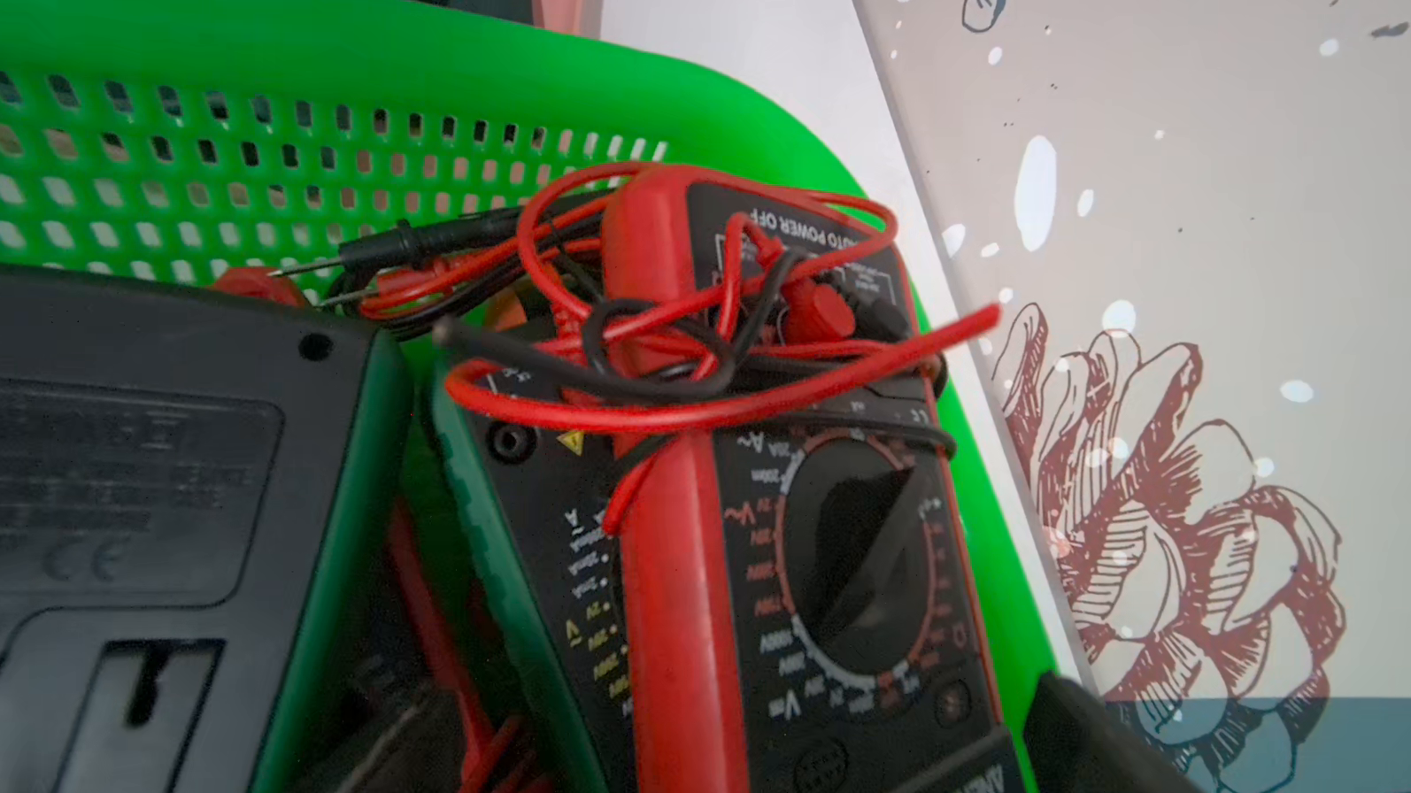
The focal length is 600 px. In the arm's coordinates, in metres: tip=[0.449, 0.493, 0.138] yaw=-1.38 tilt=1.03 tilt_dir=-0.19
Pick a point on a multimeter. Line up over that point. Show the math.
Multimeter: at (828, 767)
Going straight down, the gripper lands at: (740, 708)
Error right in the picture ≈ 0.019 m
Error up in the picture ≈ -0.009 m
Picture right, in the arm's axes = (cos(yaw), sin(yaw)) = (cos(-1.38), sin(-1.38)) = (0.190, -0.982)
Picture up, in the arm's axes = (-sin(yaw), cos(yaw)) = (0.982, 0.190)
Move = error right × picture right + error up × picture up = 0.019 × (0.190, -0.982) + (-0.009) × (0.982, 0.190) = (-0.005, -0.020) m
Target = tip + move = (0.449, 0.493) + (-0.005, -0.020) = (0.444, 0.473) m
Distance to move = √((-0.005)² + (-0.020)²) = 0.021 m
Already lined up (within 0.02 m)? 0.021 ≥ 0.02, so no
